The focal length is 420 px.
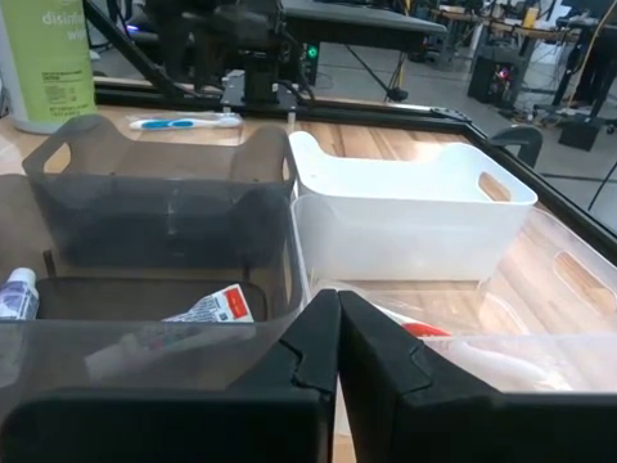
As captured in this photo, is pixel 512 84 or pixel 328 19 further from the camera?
pixel 512 84

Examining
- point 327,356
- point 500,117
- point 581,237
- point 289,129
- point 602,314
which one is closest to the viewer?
point 327,356

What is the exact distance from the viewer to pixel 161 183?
0.956 feet

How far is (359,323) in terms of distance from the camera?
0.082 metres

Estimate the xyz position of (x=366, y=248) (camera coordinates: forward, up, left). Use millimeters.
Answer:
(329, -14, -46)

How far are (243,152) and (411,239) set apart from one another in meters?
0.200

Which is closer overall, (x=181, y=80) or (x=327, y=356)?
(x=327, y=356)

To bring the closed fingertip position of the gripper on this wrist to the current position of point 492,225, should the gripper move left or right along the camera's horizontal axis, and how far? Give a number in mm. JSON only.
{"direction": "right", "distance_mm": 137}

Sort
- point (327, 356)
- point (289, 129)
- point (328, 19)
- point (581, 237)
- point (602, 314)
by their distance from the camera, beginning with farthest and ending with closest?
point (328, 19)
point (289, 129)
point (581, 237)
point (602, 314)
point (327, 356)

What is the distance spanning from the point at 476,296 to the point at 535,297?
0.056 m

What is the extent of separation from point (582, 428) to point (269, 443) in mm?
26

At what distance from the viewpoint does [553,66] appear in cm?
476.5

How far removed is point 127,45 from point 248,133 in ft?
0.801

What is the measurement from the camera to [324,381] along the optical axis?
60mm

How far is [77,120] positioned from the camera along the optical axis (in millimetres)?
378

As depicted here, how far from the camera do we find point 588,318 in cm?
34.8

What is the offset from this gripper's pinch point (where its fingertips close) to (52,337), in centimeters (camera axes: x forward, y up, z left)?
(6.7, -2.6, 11.9)

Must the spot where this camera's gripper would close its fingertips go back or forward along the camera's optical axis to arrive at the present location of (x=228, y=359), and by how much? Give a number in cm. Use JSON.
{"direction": "forward", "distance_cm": 8.7}

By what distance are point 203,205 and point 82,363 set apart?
142 millimetres

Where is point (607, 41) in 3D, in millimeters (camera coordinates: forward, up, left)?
(4001, 1820, -2869)

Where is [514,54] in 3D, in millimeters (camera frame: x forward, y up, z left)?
(4638, 1967, -2297)

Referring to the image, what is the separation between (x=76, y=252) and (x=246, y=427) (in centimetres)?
32.6

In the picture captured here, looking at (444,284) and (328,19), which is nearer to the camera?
(444,284)

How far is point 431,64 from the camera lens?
19.088 ft

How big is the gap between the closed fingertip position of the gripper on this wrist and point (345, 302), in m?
0.015

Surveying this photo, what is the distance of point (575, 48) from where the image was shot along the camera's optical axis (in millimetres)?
4174

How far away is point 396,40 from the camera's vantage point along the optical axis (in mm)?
1044
